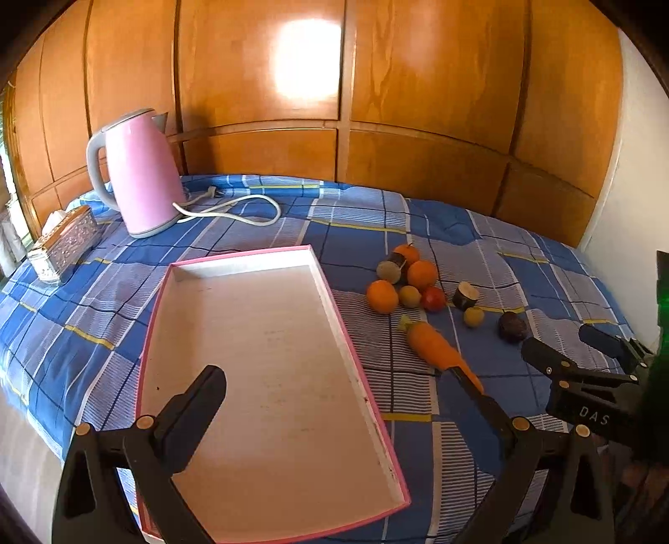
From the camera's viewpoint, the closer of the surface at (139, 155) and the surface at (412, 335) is the surface at (412, 335).
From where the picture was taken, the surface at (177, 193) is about 0.414 m away.
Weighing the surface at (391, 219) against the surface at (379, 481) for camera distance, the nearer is the surface at (379, 481).
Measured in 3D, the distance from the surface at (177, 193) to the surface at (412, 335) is 0.482 m.
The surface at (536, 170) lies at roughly 0.426 m from the camera.
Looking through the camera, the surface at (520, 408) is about 0.193 m away.
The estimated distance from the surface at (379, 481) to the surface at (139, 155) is 0.554 m.
